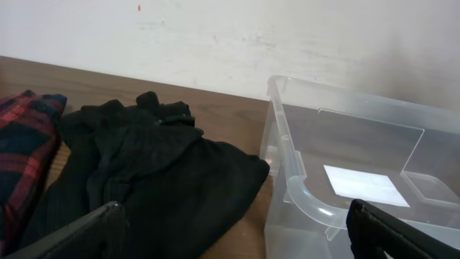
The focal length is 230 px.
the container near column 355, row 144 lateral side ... Right.
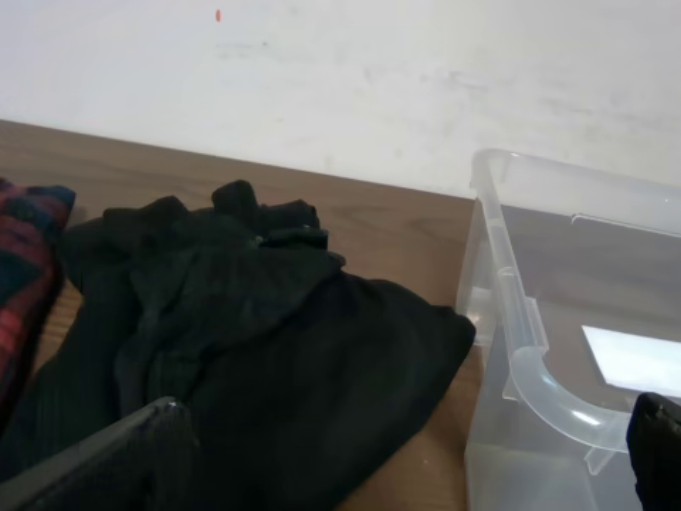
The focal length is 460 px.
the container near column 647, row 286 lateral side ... Right.
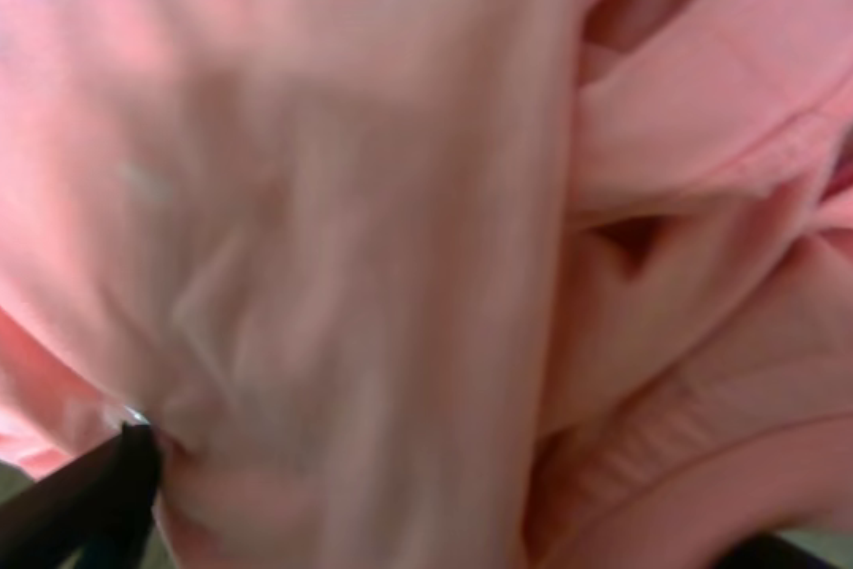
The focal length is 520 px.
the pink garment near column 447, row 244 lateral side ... Right.
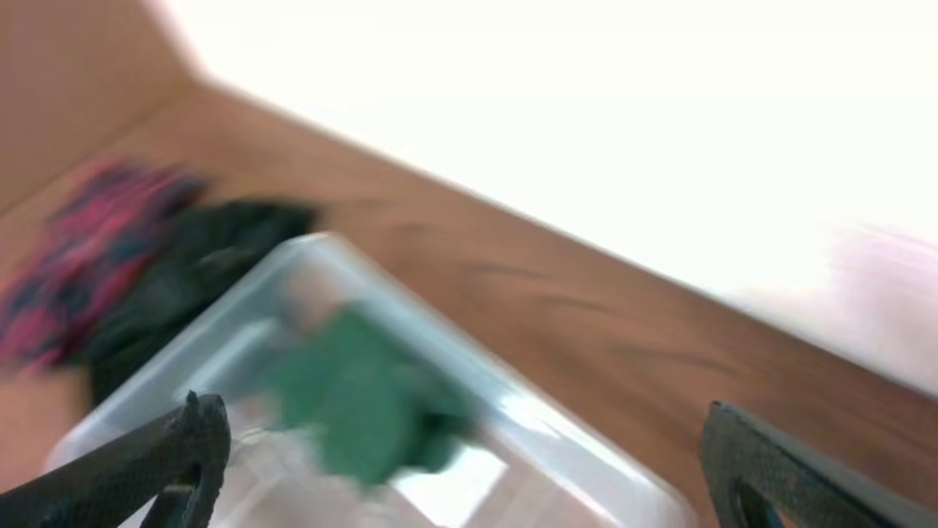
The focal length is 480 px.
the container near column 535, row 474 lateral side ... Right.
